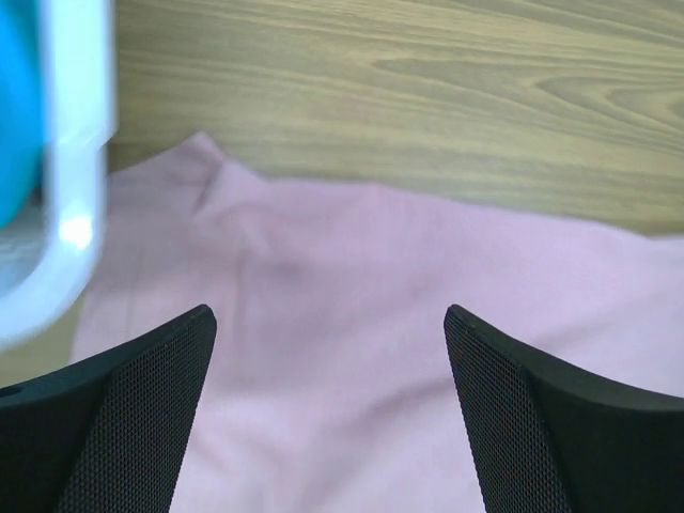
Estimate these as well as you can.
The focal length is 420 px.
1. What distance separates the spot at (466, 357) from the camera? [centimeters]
12.4 centimeters
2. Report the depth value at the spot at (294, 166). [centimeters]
23.6 centimeters
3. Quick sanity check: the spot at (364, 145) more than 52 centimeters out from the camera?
Nope
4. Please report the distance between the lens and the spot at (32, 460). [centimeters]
6.4 centimeters
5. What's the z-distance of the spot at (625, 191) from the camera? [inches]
10.4 inches
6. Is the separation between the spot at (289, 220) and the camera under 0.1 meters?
Nope
